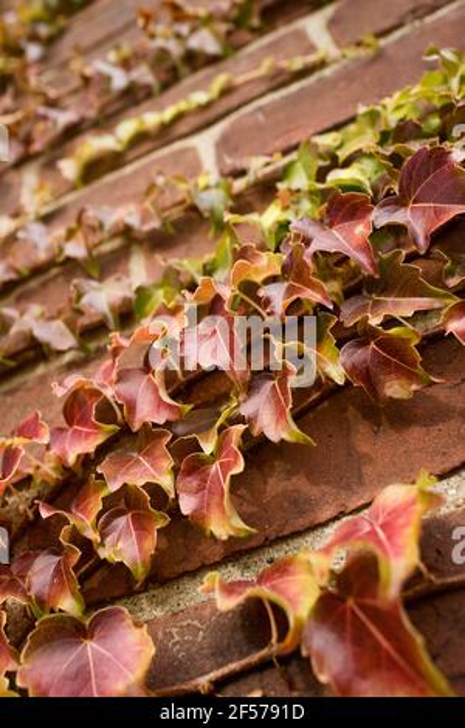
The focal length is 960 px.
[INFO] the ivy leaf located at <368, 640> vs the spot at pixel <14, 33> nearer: The ivy leaf located at <368, 640>
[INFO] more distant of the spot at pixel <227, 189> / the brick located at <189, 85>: The brick located at <189, 85>
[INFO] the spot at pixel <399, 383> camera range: 41.5cm
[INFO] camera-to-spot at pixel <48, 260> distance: 60.0cm
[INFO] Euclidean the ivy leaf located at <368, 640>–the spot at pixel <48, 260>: 34.5cm
